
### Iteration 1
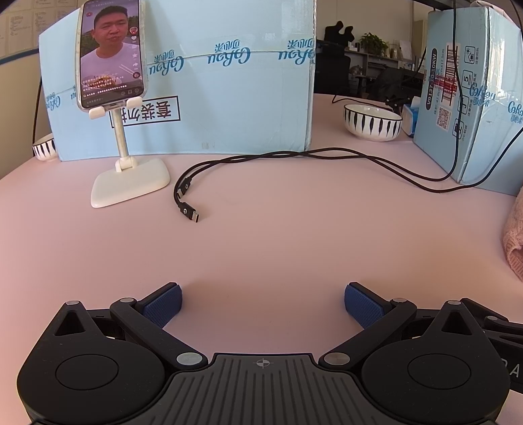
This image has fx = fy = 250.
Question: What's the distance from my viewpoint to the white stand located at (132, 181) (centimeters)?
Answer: About 26.5 cm


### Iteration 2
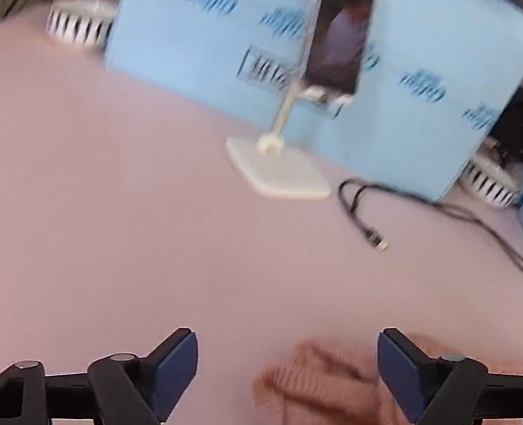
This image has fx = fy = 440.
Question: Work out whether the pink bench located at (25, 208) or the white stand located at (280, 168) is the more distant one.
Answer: The white stand

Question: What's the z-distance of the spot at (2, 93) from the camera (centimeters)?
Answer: About 34.1 cm

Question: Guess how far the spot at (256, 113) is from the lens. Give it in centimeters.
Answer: About 51.4 cm

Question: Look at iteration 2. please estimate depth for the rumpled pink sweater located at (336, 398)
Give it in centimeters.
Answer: About 22.7 cm

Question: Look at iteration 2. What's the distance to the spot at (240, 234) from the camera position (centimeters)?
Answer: About 33.3 cm


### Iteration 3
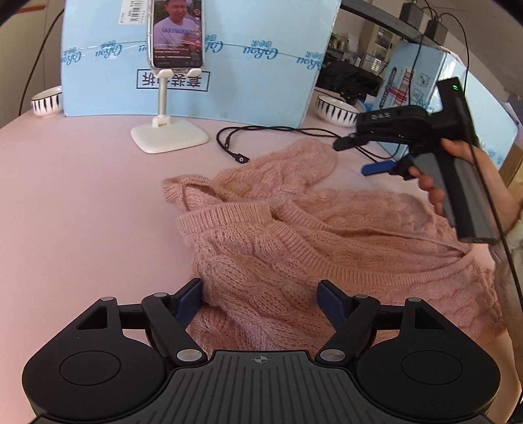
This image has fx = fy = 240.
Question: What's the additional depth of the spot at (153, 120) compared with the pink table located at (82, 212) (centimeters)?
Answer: About 12.9 cm

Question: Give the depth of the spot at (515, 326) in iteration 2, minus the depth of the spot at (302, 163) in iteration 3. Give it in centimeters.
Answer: 9.0 cm

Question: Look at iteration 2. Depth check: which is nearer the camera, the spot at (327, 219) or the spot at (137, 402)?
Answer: The spot at (137, 402)


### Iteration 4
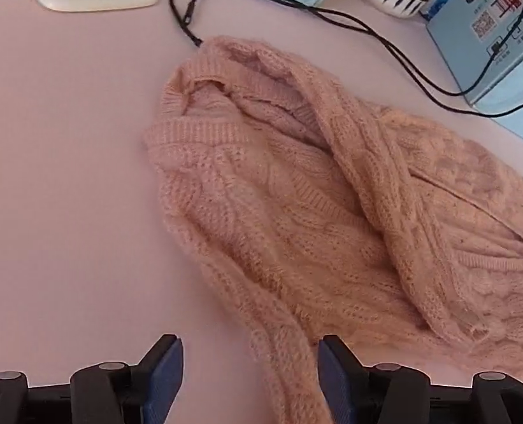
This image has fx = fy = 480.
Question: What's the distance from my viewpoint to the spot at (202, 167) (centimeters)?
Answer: About 23.6 cm

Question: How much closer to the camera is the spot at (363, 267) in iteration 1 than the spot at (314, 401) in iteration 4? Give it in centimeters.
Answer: 3.5 cm

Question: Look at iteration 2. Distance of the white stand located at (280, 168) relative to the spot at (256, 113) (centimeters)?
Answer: About 11.7 cm

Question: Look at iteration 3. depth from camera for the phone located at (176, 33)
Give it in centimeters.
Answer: About 22.0 cm

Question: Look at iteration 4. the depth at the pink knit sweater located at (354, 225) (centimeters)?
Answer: About 28.4 cm

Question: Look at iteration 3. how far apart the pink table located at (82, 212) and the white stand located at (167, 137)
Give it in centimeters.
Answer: About 16.5 cm

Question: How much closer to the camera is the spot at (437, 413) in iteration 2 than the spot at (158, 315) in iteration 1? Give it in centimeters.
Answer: 3.5 cm

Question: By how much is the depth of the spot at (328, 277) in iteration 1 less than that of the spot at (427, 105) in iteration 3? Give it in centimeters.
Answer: 19.5 cm

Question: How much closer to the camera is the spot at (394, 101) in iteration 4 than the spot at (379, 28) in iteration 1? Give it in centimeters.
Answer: 222.7 cm

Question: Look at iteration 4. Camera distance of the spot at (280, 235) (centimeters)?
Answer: About 24.8 cm

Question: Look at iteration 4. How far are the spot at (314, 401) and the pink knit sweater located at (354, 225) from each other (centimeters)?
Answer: About 11.7 cm

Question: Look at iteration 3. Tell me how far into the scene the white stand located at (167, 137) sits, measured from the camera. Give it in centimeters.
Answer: About 30.2 cm

